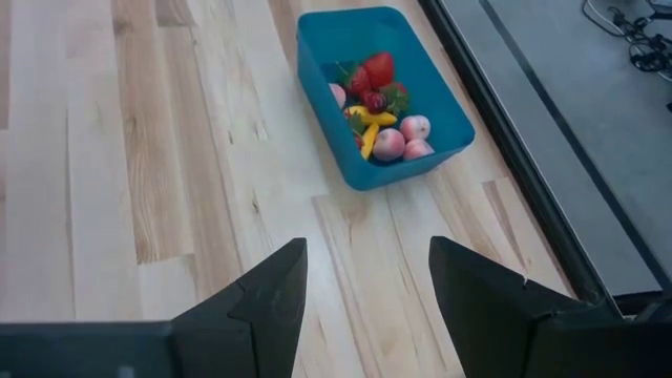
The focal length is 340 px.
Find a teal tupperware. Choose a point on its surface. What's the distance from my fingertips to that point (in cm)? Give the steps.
Where the fingertips would meet: at (371, 249), depth ≈ 10.9 cm
Teal tupperware: at (341, 36), depth ≈ 38.2 cm
Ahead = object depth - fingertip depth = 38.2 - 10.9 = 27.3 cm
Right of the fingertips ≈ -0.7 cm
Down from the fingertips ≈ -19.2 cm
Total distance = sqrt(ahead^2 + right^2 + down^2) = sqrt(27.3^2 + (-0.7)^2 + (-19.2)^2) = 33.4 cm
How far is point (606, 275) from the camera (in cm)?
138.2
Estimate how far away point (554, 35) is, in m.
2.06
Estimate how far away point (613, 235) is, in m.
1.49
